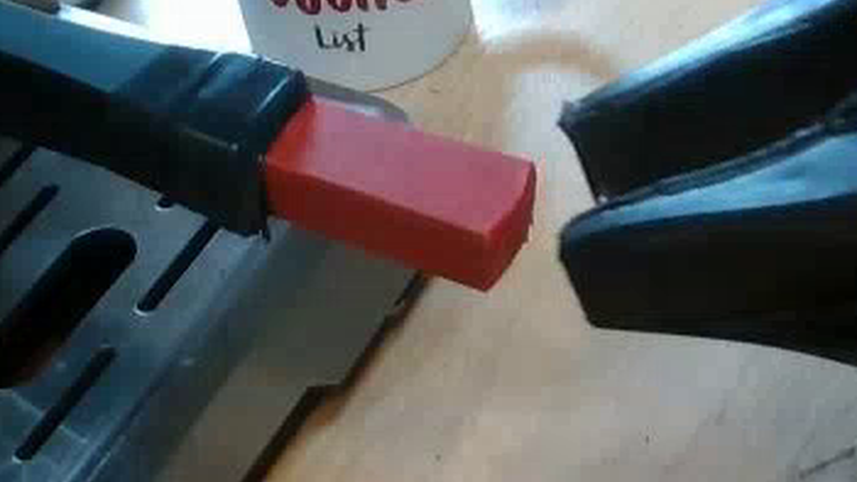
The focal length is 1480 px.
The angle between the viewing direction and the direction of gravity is 44°.
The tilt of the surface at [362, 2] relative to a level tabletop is 88°.
